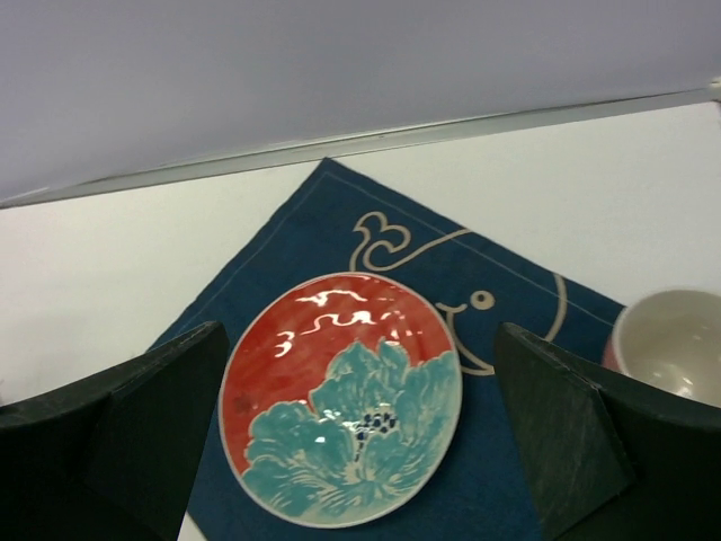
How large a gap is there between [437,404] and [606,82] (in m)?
0.384

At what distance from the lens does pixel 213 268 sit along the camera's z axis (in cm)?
51.7

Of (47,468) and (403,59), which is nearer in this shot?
(47,468)

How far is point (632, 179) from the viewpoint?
1.366ft

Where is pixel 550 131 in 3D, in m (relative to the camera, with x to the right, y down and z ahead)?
(0.208, -0.148, 0.474)

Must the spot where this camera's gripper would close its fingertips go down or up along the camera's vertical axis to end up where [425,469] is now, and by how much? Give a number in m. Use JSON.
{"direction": "down", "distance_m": 0.126}

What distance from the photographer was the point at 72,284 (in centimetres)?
57.7

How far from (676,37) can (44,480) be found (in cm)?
55.9

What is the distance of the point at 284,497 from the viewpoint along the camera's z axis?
0.348 metres

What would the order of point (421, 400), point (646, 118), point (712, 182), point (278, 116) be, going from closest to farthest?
1. point (421, 400)
2. point (712, 182)
3. point (646, 118)
4. point (278, 116)

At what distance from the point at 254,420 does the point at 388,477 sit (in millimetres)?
130

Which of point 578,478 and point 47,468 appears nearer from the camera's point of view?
point 47,468

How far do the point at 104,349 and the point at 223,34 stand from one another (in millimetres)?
372

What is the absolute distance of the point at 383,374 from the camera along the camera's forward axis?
1.266ft

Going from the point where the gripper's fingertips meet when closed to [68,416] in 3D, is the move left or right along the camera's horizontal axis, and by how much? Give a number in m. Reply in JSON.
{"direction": "left", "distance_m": 0.047}

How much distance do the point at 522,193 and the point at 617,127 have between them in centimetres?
12.3

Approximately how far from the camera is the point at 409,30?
0.435 m

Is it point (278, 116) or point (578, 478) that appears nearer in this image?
point (578, 478)

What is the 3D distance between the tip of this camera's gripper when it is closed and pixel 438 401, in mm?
229

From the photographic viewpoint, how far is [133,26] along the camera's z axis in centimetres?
45.3

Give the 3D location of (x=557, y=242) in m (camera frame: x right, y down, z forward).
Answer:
(0.185, -0.024, 0.407)

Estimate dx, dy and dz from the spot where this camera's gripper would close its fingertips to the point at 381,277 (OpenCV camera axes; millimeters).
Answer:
(23, -12, 267)

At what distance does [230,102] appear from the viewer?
1.758 feet

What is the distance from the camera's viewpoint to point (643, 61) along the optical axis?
443 mm

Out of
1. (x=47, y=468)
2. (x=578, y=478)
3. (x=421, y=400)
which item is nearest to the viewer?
(x=47, y=468)

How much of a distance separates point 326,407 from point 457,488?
0.125 metres

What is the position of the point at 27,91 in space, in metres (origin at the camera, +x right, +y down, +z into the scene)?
(-0.406, -0.219, 0.542)
